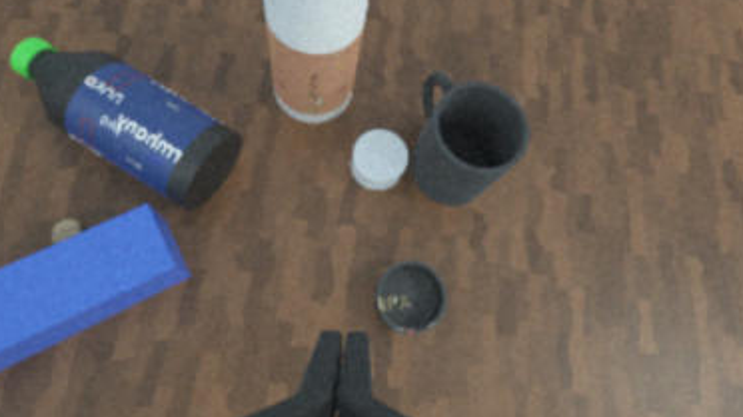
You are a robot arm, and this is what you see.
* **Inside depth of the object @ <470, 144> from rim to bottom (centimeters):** 8.2
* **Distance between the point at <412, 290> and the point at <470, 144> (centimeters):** 13.6
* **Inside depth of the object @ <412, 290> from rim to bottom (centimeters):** 2.0
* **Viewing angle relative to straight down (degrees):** 17
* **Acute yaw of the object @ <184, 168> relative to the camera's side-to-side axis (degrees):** 31
